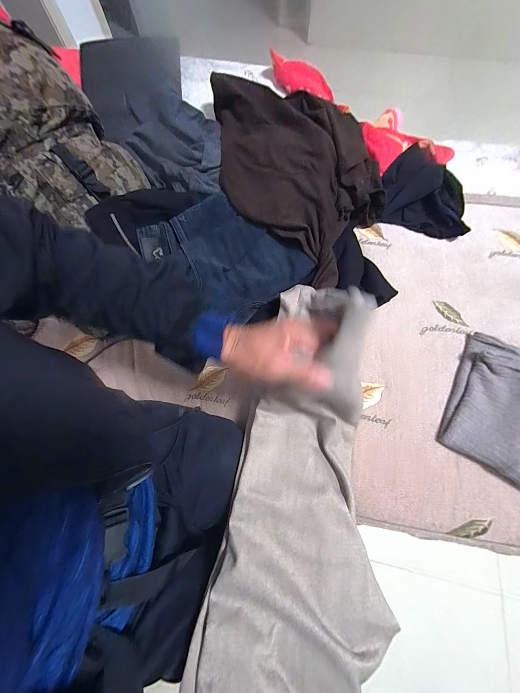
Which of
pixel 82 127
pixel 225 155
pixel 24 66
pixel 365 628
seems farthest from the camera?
pixel 225 155

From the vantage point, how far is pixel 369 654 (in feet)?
1.092

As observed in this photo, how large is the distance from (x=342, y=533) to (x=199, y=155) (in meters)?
0.789

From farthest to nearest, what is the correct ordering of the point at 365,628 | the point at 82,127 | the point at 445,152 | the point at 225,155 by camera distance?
the point at 445,152 → the point at 225,155 → the point at 82,127 → the point at 365,628

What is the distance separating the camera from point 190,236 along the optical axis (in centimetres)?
54.2

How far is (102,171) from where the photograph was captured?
0.455m

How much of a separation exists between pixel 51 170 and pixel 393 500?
811mm

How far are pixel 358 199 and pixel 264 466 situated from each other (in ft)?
1.864

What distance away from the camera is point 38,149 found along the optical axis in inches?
15.72

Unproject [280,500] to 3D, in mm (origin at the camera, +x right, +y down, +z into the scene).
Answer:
(32, 236, 389)

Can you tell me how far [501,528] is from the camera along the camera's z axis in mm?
440

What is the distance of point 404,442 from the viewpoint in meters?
0.485

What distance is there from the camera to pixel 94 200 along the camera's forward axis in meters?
0.457

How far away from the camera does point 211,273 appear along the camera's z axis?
1.815 ft

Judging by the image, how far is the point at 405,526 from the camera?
0.470 meters

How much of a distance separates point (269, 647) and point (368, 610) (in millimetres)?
139

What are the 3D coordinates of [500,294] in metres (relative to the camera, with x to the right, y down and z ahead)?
(0.540, -0.118, 0.573)

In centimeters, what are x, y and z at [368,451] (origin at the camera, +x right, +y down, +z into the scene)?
(20.7, 20.1, 48.4)

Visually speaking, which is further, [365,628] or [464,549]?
[464,549]

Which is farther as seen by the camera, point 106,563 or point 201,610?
point 201,610

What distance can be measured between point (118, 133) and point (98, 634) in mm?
893

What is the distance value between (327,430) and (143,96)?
2.651ft

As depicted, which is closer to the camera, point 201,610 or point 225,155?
point 201,610
